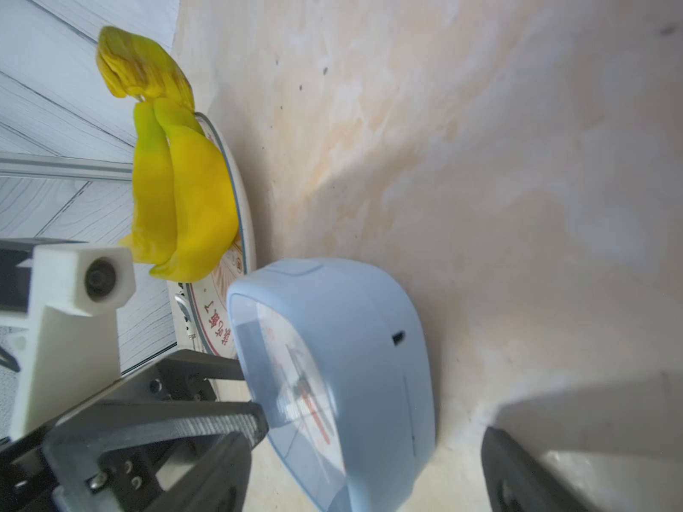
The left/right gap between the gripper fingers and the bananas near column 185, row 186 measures 116 millimeters to the left.
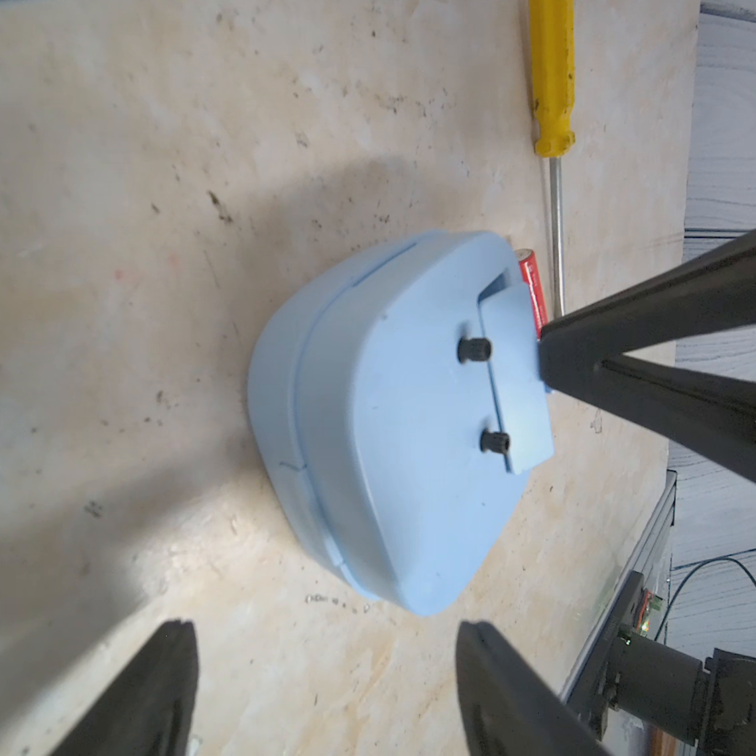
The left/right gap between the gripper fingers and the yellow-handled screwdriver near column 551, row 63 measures 105 millimeters to the right.
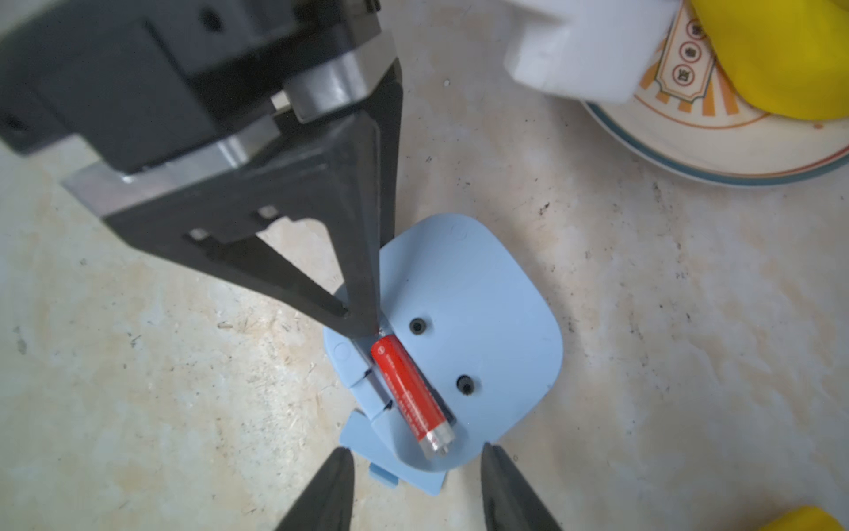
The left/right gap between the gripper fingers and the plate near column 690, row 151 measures 138 millimeters to the right.
